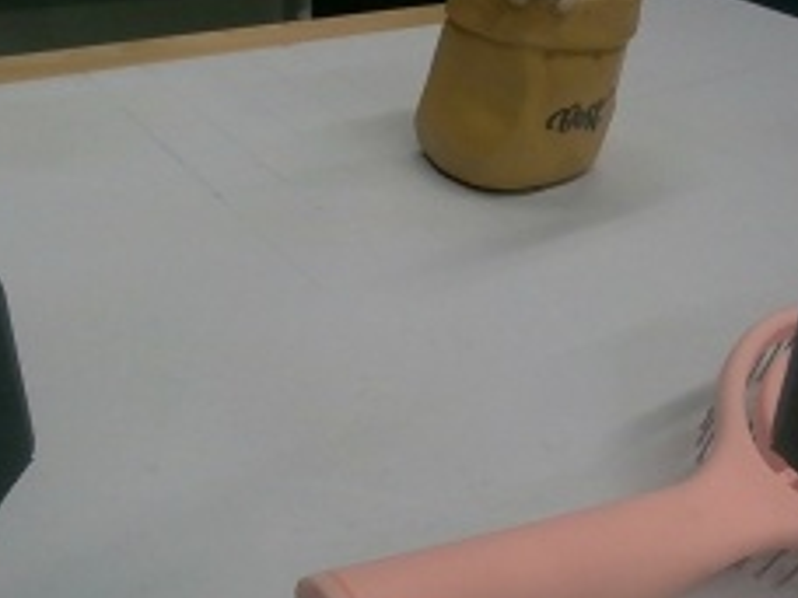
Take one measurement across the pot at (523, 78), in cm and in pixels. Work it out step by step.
True size ≈ 7.3 cm
Edges: (441, 35), (616, 84)
Apparent size = sqrt((616 - 441)^2 + (84 - 35)^2) = 182 px
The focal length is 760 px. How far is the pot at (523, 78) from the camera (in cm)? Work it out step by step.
Distance from the camera = focal length * true size / apparent size = 760 * 7.3 / 182 = 30.5 cm
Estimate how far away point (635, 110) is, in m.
0.413
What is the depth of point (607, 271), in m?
0.278
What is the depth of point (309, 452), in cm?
19.5
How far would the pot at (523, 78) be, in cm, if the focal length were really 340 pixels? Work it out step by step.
Distance from the camera = focal length * true size / apparent size = 340 * 7.3 / 182 = 13.6 cm
